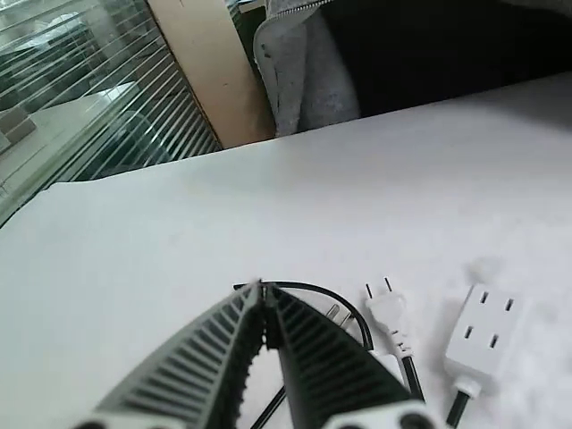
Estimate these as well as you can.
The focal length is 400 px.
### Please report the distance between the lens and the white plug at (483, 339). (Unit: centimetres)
roughly 19.3cm

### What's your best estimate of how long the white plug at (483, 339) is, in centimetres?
roughly 5.4cm

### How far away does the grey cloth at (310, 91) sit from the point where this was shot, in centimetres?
roughly 37.0cm

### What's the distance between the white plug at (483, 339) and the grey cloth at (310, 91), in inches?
roughly 10.0in

